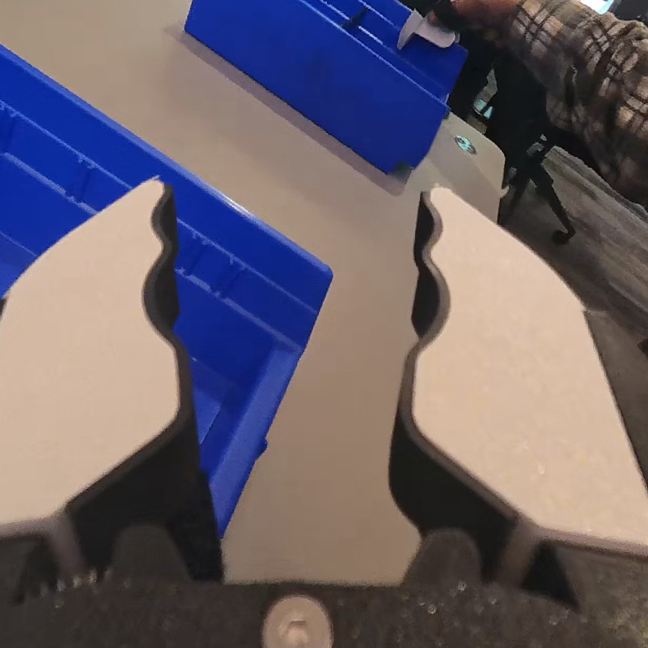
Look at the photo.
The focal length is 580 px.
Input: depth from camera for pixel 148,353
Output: 8.2 centimeters
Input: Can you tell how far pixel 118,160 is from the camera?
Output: 27.9 centimeters
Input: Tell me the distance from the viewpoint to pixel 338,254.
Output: 48.2 centimeters
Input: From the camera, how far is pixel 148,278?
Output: 9.4 centimeters
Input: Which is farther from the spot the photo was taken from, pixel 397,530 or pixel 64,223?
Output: Pixel 397,530
